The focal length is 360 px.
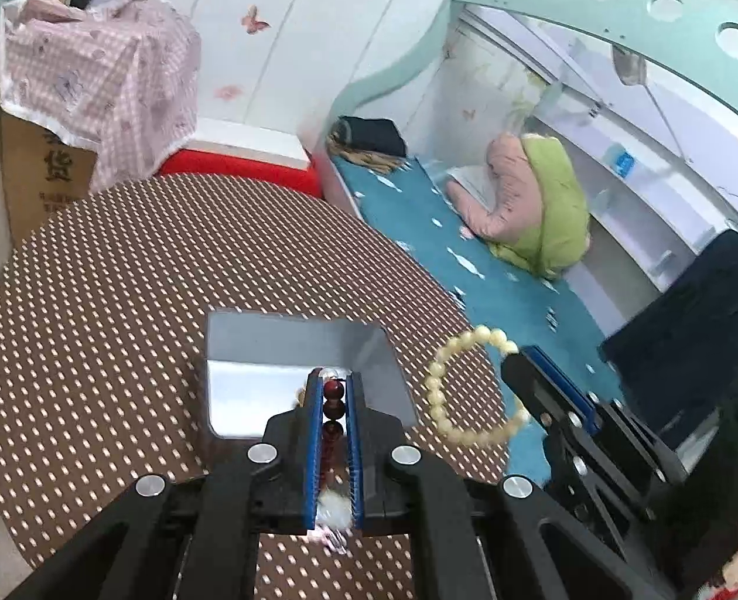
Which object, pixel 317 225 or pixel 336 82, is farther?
pixel 336 82

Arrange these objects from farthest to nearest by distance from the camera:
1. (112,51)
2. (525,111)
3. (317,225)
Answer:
(525,111)
(112,51)
(317,225)

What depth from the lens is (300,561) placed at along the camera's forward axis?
199 millimetres

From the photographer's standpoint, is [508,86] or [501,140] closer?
[501,140]

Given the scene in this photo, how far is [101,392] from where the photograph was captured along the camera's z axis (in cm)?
21.0

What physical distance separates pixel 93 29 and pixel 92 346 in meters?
0.872

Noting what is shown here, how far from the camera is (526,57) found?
158.3cm

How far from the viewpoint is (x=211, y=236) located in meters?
0.388

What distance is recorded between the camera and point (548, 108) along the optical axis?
1827mm

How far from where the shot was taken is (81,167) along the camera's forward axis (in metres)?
0.734

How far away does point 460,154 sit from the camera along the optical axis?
6.541ft

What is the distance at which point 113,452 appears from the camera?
0.188 m

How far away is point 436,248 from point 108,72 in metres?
1.187

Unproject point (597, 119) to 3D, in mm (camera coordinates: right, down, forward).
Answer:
(1318, -993, 1555)

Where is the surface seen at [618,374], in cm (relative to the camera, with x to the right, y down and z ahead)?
(110.4, 32.7, 128.8)

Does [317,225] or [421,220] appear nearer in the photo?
[317,225]

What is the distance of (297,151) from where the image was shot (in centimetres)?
149.8

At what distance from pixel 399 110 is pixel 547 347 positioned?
1353 millimetres

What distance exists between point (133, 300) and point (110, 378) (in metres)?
0.086

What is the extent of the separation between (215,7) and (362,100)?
847mm

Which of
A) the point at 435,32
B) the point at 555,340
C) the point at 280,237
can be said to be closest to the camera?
the point at 280,237

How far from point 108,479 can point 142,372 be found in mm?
93

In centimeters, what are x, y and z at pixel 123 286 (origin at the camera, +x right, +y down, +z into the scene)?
(-23.0, -1.2, 28.4)
